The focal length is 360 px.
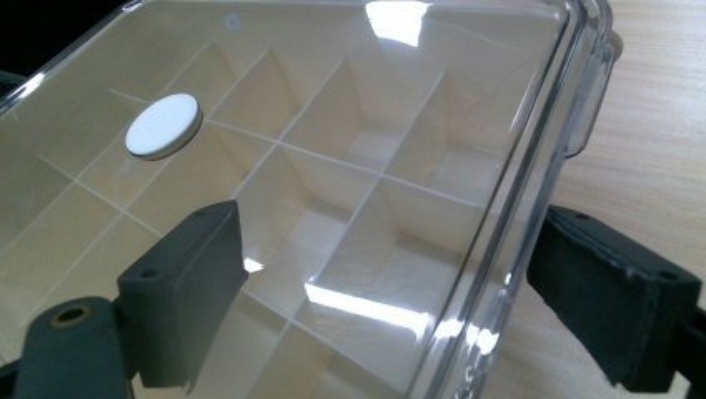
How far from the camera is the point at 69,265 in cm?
21.2

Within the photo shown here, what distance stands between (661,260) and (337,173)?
11.8 cm

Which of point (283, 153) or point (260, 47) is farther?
point (260, 47)

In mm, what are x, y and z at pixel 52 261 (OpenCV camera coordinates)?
(-173, 36, 207)

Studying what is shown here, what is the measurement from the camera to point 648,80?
191mm

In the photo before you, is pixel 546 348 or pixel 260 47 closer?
pixel 546 348

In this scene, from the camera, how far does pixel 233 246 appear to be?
0.093 meters

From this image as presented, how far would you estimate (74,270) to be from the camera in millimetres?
170

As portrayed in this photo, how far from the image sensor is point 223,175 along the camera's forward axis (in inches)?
8.46

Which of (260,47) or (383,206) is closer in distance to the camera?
(383,206)

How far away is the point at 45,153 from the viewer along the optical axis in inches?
9.22

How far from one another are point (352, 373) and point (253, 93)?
16.4 centimetres

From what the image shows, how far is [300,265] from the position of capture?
18.6cm

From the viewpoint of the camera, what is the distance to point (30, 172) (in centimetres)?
22.9

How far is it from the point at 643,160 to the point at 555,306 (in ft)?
0.420

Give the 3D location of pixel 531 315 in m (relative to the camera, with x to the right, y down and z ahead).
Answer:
(0.073, 0.047, 0.146)

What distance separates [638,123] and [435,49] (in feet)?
0.365

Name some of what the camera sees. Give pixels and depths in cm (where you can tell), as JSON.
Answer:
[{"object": "clear latch", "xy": [586, 100]}, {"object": "disc", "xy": [162, 127], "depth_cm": 14.9}]
